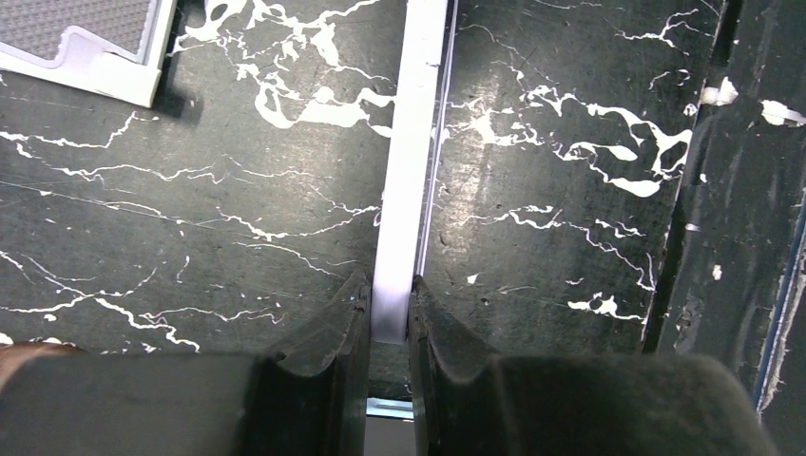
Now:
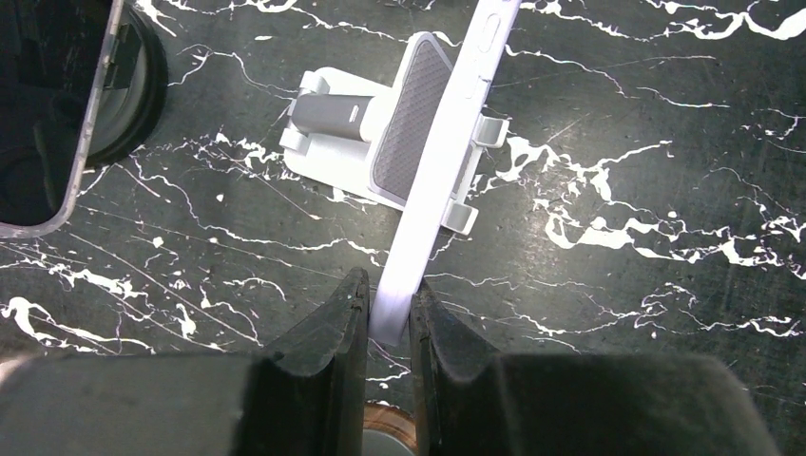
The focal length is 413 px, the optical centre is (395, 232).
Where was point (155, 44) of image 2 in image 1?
out of view
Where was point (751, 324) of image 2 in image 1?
[510, 215]
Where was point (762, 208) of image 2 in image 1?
[520, 75]
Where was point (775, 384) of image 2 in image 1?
[535, 283]
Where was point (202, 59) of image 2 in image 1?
out of view
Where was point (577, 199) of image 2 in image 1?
[295, 63]
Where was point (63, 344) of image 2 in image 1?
out of view
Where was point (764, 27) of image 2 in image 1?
out of view
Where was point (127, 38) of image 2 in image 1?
out of view
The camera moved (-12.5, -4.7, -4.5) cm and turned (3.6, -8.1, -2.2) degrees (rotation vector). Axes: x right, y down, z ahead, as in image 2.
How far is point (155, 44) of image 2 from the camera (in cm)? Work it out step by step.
Same point in image 1: out of view, so can't triangulate
Depth by eye ≈ 25.2 cm
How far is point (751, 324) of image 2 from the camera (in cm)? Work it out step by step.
Same point in image 1: (510, 215)
Lens distortion: small
Corrected for the turn = (510, 215) rotated by (-3.6, 8.1, 2.2) degrees = (576, 247)
Disparity in x = 576 - 751 = -175 px
Pixels from centre = 576 - 395 = 181 px
Depth = (focal length * move right - pixels from centre * move ahead) / disparity = (413 * (-12.5) - 181 * (-4.5)) / (-175) = (-5162.5 - (-814.5)) / (-175) = -4348 / (-175) = 24.8 cm
